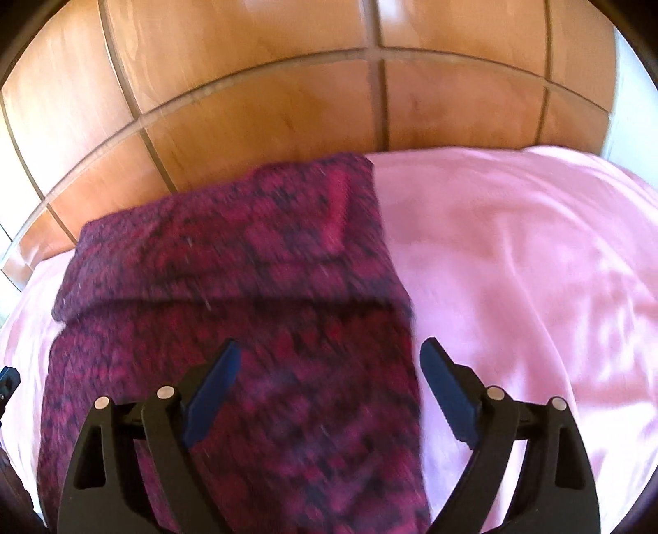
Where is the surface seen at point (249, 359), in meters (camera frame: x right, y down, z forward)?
(-0.050, 0.050, 0.145)

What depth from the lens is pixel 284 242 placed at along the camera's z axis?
0.512 feet

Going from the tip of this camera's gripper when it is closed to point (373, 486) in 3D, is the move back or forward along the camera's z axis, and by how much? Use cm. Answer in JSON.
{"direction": "back", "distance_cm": 3.9}

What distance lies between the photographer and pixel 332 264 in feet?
0.484

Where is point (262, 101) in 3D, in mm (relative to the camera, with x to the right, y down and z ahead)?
(-104, -268, 311)

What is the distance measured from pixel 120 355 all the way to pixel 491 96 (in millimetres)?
628

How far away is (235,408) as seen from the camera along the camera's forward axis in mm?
127

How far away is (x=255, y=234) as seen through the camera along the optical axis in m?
0.162

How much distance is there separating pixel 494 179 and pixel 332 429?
0.332 meters

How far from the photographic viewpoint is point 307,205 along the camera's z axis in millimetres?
172

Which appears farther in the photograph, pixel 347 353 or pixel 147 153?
pixel 147 153

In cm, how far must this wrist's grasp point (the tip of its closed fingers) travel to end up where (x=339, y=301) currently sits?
3.0

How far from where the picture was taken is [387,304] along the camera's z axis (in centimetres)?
14.7

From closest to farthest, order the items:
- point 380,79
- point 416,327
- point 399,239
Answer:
point 416,327, point 399,239, point 380,79

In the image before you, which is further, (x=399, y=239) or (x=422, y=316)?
(x=399, y=239)

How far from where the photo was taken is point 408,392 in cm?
11.8

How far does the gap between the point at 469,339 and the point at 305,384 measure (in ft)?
0.351

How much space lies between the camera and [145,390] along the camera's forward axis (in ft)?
0.436

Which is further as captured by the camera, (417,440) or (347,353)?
(347,353)

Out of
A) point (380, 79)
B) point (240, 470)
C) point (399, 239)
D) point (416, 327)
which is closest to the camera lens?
point (240, 470)

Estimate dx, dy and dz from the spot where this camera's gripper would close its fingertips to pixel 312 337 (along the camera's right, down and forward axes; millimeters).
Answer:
(-12, -1, 17)

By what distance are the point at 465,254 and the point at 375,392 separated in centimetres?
13.4

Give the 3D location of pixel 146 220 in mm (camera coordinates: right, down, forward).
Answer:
(-185, -57, 202)

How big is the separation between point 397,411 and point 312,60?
420 millimetres

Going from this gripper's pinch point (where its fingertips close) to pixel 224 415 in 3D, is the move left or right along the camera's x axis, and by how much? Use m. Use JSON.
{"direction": "left", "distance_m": 0.063}

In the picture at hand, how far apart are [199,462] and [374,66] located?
0.483m

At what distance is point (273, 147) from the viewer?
37.0cm
